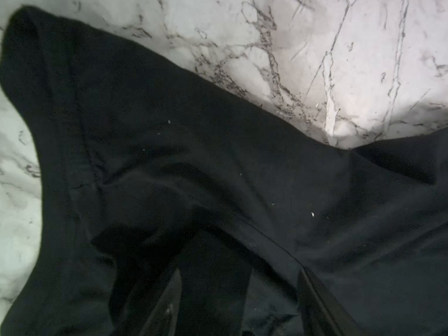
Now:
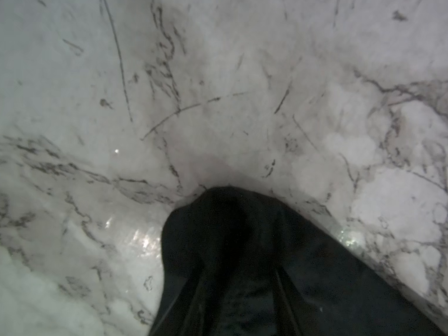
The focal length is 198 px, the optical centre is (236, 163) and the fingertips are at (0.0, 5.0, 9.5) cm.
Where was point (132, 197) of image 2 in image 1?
out of view
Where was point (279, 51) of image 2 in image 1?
out of view
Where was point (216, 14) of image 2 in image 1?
out of view
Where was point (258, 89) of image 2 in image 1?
out of view
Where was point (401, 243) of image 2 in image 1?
[226, 50]
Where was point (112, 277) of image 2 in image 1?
out of view
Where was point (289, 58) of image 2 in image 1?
out of view
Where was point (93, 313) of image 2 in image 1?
out of view
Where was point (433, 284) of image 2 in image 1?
[273, 85]
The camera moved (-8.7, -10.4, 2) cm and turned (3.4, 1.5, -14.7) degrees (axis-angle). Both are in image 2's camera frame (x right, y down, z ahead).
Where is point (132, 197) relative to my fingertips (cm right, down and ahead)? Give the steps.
In image 1: out of view, so can't triangulate
Depth by eye ≈ 9.6 cm
Right of the camera ≈ -5.1 cm
Down from the camera ≈ 1.5 cm
Offset = (right, down, depth) - fingertips = (-5.1, 1.5, 9.6) - (0.0, 5.0, 9.5) = (-5.1, -3.5, 0.1) cm
Would the fingertips close on that exact spot? no
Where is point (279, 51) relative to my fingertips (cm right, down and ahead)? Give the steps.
In image 1: out of view, so can't triangulate
Depth by eye ≈ 8.7 cm
Right of the camera ≈ 1.9 cm
Down from the camera ≈ -4.7 cm
Offset = (right, down, depth) - fingertips = (1.9, -4.7, 8.7) - (0.0, 5.0, 9.5) = (1.9, -9.7, -0.8) cm
Would the fingertips close on that exact spot? no
